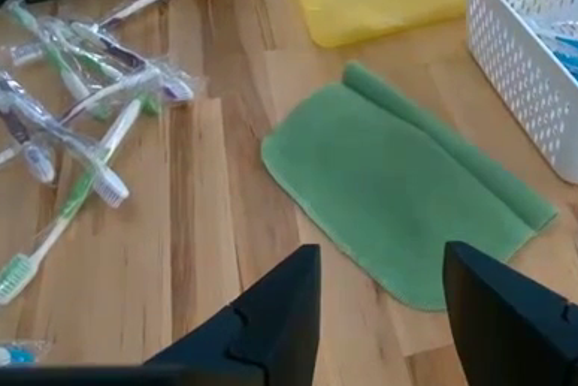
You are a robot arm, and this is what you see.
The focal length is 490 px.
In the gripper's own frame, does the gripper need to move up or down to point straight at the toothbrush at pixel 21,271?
down
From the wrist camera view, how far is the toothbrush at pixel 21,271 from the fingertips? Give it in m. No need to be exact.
0.31
